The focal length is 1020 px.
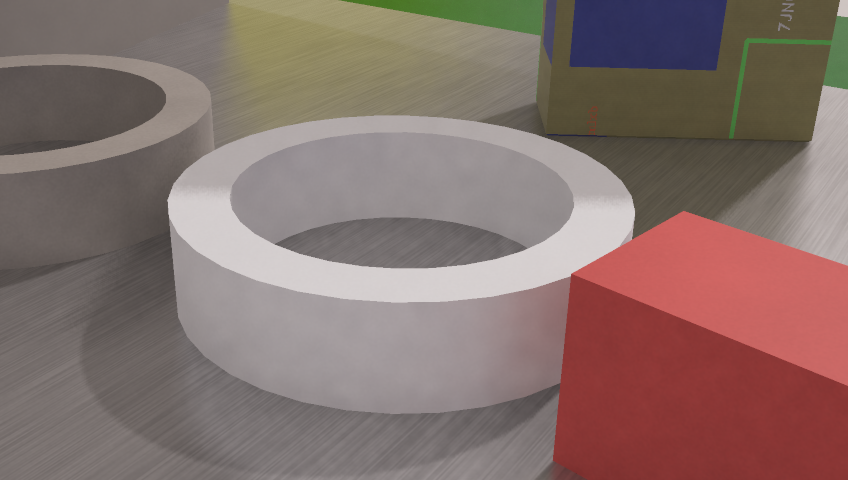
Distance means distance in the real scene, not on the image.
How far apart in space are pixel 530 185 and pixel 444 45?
19.3 cm

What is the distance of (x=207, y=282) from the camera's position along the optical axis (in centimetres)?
19.9

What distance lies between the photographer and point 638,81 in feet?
1.064

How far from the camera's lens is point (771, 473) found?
150mm

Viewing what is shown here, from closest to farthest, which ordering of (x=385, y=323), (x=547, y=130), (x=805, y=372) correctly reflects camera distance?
(x=805, y=372)
(x=385, y=323)
(x=547, y=130)

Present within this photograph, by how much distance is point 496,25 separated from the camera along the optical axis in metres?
4.058

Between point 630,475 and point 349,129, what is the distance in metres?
0.127

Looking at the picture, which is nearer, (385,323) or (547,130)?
(385,323)

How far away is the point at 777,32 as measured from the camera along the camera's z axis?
0.317 m

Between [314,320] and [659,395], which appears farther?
[314,320]

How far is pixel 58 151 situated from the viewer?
24.4cm

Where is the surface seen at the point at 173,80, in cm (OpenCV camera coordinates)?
(-7.3, -4.6, 29.7)

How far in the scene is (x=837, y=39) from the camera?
399.2 centimetres

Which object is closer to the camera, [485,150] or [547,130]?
[485,150]

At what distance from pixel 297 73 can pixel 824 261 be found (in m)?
0.255

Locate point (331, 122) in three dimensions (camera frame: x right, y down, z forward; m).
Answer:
(-0.024, -0.031, 0.267)

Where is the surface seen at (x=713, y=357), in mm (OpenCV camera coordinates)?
(43, 17, 151)

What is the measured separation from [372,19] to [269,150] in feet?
0.769

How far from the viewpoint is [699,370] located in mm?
153

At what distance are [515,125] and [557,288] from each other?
0.157 m

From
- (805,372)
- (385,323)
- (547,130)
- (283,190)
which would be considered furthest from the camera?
(547,130)

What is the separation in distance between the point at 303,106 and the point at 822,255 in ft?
0.586

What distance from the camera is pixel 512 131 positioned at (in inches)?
10.41
